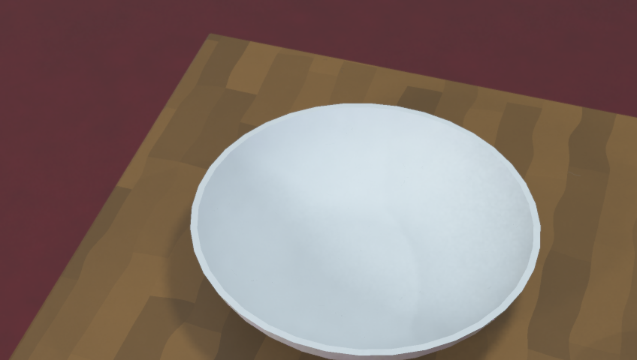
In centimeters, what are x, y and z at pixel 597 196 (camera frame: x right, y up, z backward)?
(13.9, -0.8, -58.6)

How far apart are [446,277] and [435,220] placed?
34 mm

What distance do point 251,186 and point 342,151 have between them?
51 mm

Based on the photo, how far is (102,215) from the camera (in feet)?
1.877

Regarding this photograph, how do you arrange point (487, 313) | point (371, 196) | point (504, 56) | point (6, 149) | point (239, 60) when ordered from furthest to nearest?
point (504, 56)
point (6, 149)
point (239, 60)
point (371, 196)
point (487, 313)

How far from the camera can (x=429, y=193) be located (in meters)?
0.569

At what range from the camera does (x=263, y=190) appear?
22.10 inches

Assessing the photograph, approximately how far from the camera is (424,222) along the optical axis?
565 mm

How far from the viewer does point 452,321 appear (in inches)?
20.19

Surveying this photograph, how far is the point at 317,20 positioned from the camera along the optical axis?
200.1 centimetres

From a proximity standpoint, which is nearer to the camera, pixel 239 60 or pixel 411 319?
pixel 411 319

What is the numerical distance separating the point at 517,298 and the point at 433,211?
59 millimetres

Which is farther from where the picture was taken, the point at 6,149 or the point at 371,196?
the point at 6,149

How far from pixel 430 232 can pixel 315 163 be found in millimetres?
66

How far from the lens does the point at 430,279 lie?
0.540 m

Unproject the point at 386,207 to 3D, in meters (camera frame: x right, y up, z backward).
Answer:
(0.033, -0.013, -0.572)

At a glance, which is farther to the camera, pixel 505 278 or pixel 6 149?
pixel 6 149

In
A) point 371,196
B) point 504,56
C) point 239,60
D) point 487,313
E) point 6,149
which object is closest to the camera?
point 487,313

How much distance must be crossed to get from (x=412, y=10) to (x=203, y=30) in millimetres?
361

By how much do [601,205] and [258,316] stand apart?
0.190 m

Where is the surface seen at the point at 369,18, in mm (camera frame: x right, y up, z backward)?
(87, 277, -2008)

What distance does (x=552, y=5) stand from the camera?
6.699 ft

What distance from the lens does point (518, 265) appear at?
0.512m
